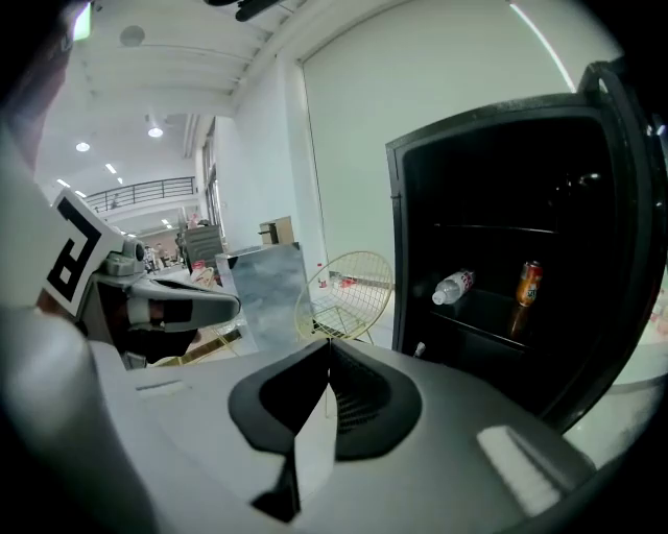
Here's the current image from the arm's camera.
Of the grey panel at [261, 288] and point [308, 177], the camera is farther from point [308, 177].
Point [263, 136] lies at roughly 114.7 centimeters from the camera.
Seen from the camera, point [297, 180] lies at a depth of 106.6 centimeters.
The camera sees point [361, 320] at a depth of 89.0 centimeters.
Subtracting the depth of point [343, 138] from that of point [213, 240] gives 82.7 centimeters.
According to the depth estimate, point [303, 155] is 107.4 centimeters from the camera.
